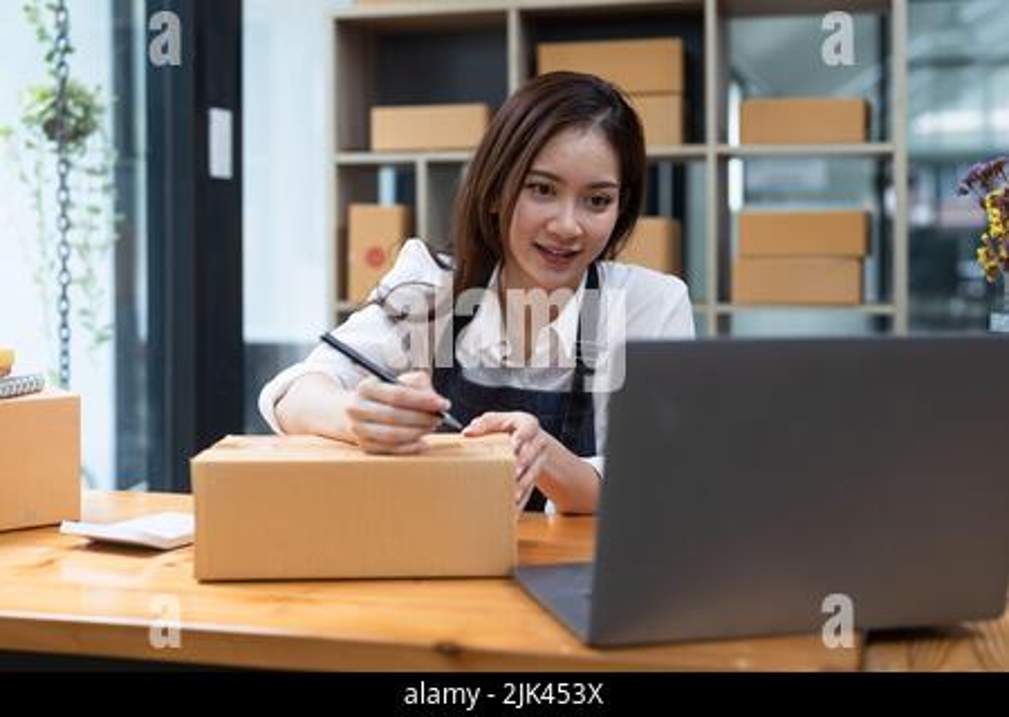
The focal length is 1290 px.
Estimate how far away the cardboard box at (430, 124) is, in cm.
332.6
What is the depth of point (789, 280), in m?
3.123
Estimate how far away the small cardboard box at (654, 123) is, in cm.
319.7
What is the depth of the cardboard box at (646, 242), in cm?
318.8
